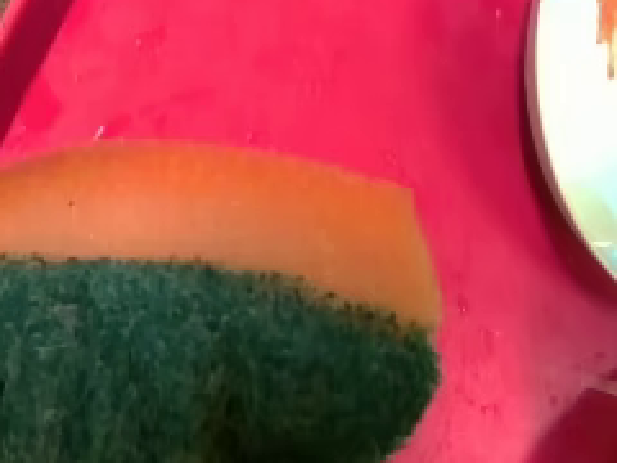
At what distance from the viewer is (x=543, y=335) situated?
281 mm

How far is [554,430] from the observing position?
0.927 feet

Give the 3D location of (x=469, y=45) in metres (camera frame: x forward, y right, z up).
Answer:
(0.274, 0.046, 0.055)

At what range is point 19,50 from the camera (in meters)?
0.217

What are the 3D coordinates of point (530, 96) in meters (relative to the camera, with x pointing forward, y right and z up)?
(0.269, 0.063, 0.039)

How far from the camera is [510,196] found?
27.8 cm

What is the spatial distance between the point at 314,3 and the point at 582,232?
105 millimetres

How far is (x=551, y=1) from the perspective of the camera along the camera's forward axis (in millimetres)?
268

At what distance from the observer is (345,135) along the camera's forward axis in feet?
0.850

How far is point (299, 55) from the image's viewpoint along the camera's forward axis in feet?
0.835

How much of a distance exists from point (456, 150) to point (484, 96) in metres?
0.019

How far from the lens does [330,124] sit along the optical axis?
0.257m

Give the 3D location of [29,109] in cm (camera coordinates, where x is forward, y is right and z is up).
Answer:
(22.6, -7.7, 3.4)

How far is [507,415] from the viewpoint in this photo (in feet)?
0.909
